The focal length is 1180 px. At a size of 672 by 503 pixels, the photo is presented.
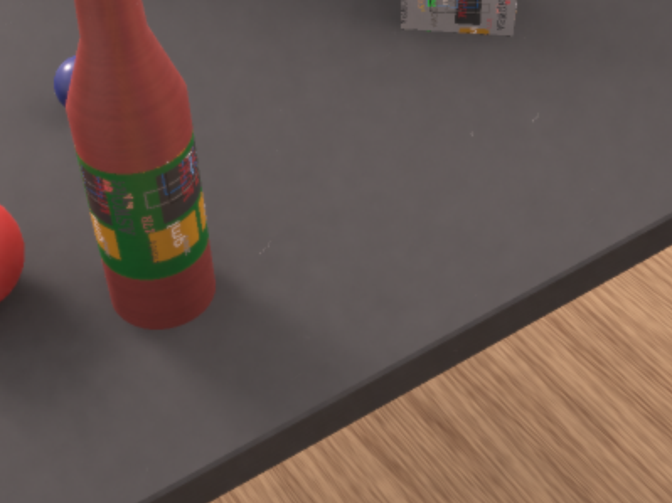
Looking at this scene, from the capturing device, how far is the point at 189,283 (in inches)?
24.86

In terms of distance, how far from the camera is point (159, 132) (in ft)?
1.817

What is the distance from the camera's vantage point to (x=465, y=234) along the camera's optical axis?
691mm

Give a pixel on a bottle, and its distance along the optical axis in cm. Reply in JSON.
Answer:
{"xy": [133, 138], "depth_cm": 54.9}

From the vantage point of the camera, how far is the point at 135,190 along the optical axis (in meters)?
0.572

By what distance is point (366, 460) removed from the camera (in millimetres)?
1367

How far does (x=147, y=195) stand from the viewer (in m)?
0.576

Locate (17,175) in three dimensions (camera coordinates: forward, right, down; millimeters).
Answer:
(740, -203, -48)

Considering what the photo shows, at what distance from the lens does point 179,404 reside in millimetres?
611

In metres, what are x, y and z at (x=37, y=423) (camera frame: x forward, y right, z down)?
(0.605, -0.153, 0.089)

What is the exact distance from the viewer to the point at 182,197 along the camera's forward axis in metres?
0.591
